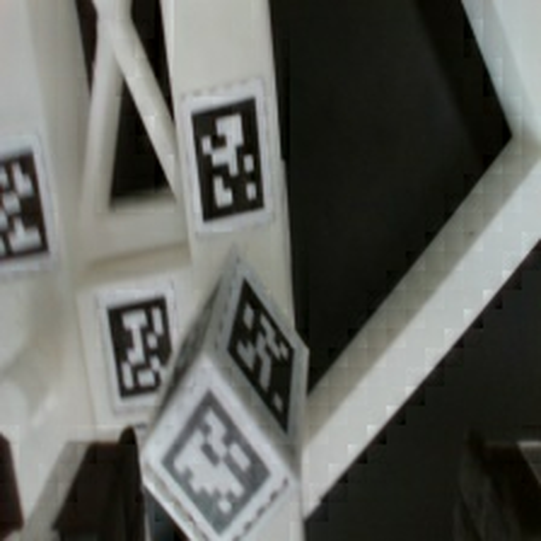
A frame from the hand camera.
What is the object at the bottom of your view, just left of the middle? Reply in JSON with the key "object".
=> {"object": "cube with black-and-white square markers on its faces"}
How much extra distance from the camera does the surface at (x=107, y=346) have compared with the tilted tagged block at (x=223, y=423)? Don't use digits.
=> Four centimetres.
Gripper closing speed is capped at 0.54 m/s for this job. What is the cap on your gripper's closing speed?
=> 0.54 m/s
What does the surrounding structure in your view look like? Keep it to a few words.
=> white frame with dark openings
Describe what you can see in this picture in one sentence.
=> A tilted cube bearing black-and-white fiducial markers sits in front of a white frame that carries more such markers, with dark areas to the right.
